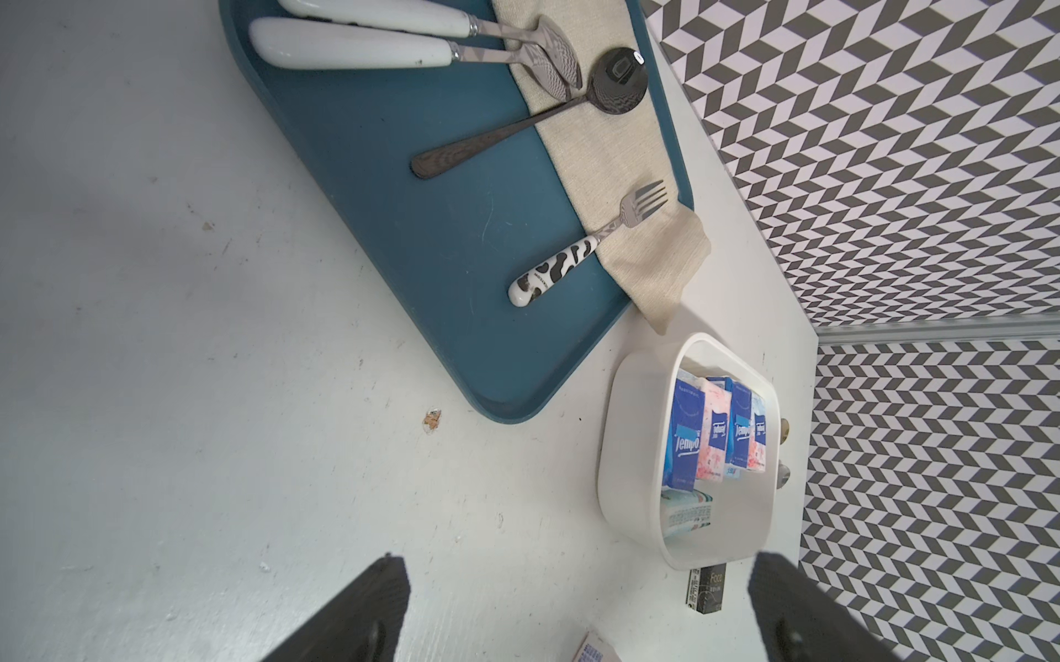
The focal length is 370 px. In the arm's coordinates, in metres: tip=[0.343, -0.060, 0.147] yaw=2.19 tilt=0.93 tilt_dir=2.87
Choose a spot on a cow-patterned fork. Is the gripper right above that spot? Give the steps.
Cow-patterned fork: at (646, 201)
Spot straight below the gripper: (367, 469)
Gap right in the image ≈ 0.212 m
Gap up in the image ≈ 0.184 m
Image right, in the arm's axes = (cos(yaw), sin(yaw)) = (cos(2.19), sin(2.19)) = (-0.580, 0.814)
Image up, in the arm's axes = (-sin(yaw), cos(yaw)) = (-0.814, -0.580)
Move = gap right × image right + gap up × image up = 0.212 × (-0.580, 0.814) + 0.184 × (-0.814, -0.580) = (-0.273, 0.066) m
Goal = tip + move = (0.343, -0.060) + (-0.273, 0.066) = (0.070, 0.006) m
Distance to move = √((-0.273)² + 0.066²) = 0.281 m
Lined up (within 0.02 m)? 0.281 ≥ 0.02, so no
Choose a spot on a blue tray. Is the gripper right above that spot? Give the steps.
Blue tray: at (450, 233)
Spot straight below the gripper: (367, 469)
Gap right in the image ≈ 0.039 m
Gap up in the image ≈ 0.121 m
Image right, in the arm's axes = (cos(yaw), sin(yaw)) = (cos(2.19), sin(2.19)) = (-0.580, 0.814)
Image up, in the arm's axes = (-sin(yaw), cos(yaw)) = (-0.814, -0.580)
Move = gap right × image right + gap up × image up = 0.039 × (-0.580, 0.814) + 0.121 × (-0.814, -0.580) = (-0.121, -0.038) m
Goal = tip + move = (0.343, -0.060) + (-0.121, -0.038) = (0.222, -0.098) m
Distance to move = √((-0.121)² + (-0.038)²) = 0.127 m
Lined up (within 0.02 m)? 0.127 ≥ 0.02, so no
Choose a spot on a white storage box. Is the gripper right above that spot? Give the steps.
White storage box: at (627, 516)
Spot straight below the gripper: (367, 469)
Gap right in the image ≈ 0.167 m
Gap up in the image ≈ -0.053 m
Image right, in the arm's axes = (cos(yaw), sin(yaw)) = (cos(2.19), sin(2.19)) = (-0.580, 0.814)
Image up, in the arm's axes = (-sin(yaw), cos(yaw)) = (-0.814, -0.580)
Move = gap right × image right + gap up × image up = 0.167 × (-0.580, 0.814) + (-0.053) × (-0.814, -0.580) = (-0.054, 0.167) m
Goal = tip + move = (0.343, -0.060) + (-0.054, 0.167) = (0.289, 0.107) m
Distance to move = √((-0.054)² + 0.167²) = 0.176 m
Lined up (within 0.02 m)? 0.176 ≥ 0.02, so no
